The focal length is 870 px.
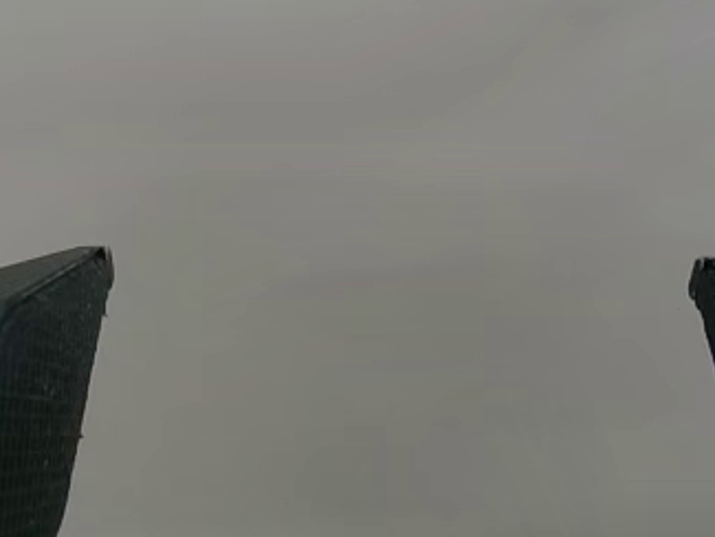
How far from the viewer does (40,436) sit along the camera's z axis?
0.258ft

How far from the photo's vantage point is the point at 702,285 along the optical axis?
0.331ft

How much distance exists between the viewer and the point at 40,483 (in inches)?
3.08

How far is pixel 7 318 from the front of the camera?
0.072m

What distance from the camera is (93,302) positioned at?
96mm
